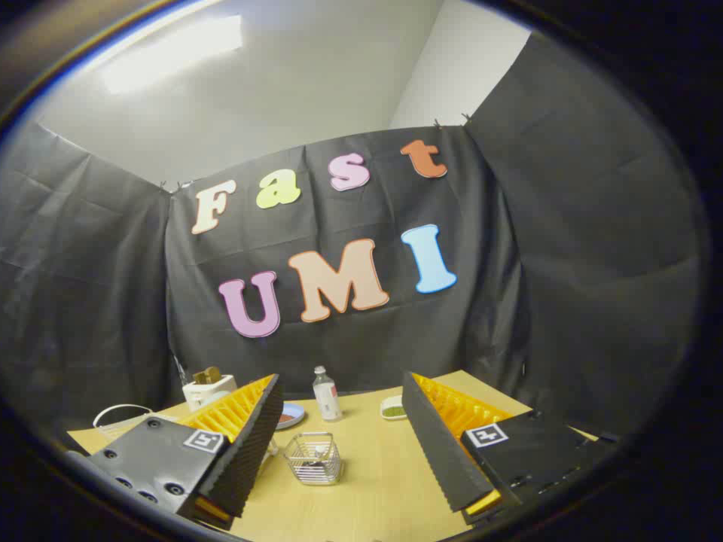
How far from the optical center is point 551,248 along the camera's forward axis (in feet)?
2.327

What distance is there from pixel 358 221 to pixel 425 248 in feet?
0.996

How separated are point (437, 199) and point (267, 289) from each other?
2.799ft

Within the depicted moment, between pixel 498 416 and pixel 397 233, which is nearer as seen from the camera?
pixel 498 416

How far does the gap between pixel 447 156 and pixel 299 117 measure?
168.2cm

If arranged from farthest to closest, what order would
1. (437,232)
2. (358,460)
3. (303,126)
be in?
(303,126)
(437,232)
(358,460)

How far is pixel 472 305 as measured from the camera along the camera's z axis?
2.795 feet

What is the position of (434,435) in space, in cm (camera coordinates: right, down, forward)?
(3.3, 8.0, 8.0)

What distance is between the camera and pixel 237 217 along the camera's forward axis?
3.440 feet

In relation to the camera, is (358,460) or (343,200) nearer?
(358,460)

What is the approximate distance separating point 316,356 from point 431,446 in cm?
90.6

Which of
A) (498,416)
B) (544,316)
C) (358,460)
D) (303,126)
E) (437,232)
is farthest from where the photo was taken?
(303,126)

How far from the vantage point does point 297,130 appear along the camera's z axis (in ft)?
6.699

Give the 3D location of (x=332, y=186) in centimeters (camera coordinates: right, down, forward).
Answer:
(-13.1, -45.7, 109.1)

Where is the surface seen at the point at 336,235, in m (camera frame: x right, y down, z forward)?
(-0.103, -0.167, 1.010)

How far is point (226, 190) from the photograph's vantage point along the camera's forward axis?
109.9cm

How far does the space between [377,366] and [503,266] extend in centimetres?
67.1

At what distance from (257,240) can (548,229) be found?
119.4 centimetres

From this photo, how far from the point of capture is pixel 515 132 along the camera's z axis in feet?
2.438

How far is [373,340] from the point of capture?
0.896 meters

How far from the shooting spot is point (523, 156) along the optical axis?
75.5cm

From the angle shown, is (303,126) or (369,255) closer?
(369,255)

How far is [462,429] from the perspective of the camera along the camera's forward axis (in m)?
0.075
